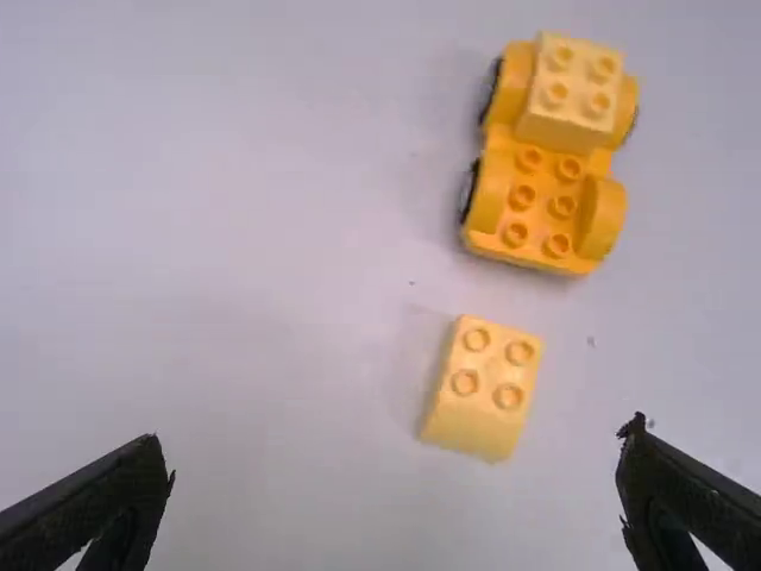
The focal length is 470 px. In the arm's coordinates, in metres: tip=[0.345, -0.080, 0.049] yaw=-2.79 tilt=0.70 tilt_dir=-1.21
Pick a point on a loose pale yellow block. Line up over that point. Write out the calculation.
Loose pale yellow block: pixel (483, 387)
Where the gripper would land: (394, 433)
Error right in the picture ≈ 0.031 m
Error up in the picture ≈ 0.017 m
Picture right, in the arm's axes = (cos(yaw), sin(yaw)) = (cos(-2.79), sin(-2.79)) = (-0.939, -0.344)
Picture up, in the arm's axes = (-sin(yaw), cos(yaw)) = (0.344, -0.939)
Move = error right * picture right + error up * picture up = 0.031 * (-0.939, -0.344) + 0.017 * (0.344, -0.939) = (-0.023, -0.027) m
Goal = tip + move = (0.345, -0.080) + (-0.023, -0.027) = (0.322, -0.107) m
Length of the move = sqrt((-0.023)^2 + (-0.027)^2) = 0.035 m
Lined up to begin with (within 0.02 m)? 0.035 >= 0.02, so no
